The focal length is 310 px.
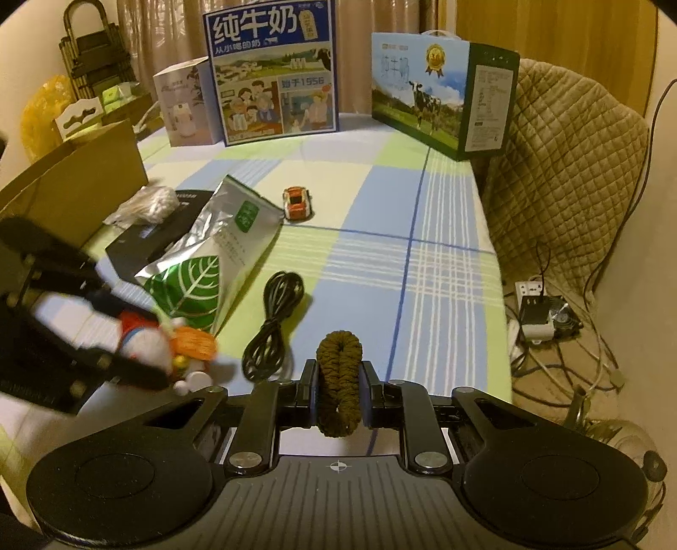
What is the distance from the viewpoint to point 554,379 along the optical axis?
51.1cm

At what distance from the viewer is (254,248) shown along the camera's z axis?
0.955 feet

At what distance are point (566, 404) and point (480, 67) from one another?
0.61 m

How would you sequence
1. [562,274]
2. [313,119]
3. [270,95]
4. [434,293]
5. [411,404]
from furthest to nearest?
1. [562,274]
2. [313,119]
3. [270,95]
4. [434,293]
5. [411,404]

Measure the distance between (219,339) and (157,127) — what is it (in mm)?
1248

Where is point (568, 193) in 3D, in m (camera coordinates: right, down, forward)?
(0.523, -0.225, 0.555)

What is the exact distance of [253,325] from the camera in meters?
0.25

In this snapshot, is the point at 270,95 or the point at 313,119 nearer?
the point at 270,95

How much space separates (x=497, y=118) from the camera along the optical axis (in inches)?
16.56

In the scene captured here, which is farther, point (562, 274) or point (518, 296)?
point (562, 274)

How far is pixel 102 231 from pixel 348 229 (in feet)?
1.21

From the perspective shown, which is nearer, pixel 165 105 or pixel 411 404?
pixel 411 404

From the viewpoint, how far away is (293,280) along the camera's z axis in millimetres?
256

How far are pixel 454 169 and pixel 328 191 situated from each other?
20.4 centimetres

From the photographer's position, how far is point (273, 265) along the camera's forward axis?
0.988 feet

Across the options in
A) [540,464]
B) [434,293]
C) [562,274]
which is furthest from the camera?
[562,274]

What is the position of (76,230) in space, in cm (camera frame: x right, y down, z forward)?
(-37.8, -9.0, 33.7)

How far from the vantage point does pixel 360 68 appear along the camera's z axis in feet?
3.97

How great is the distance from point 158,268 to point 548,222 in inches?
29.95

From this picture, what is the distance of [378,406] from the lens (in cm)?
8.9

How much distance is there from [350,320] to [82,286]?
7.91 inches

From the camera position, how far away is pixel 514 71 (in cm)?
36.0

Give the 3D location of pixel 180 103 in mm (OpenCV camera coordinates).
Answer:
(-320, -384, 501)
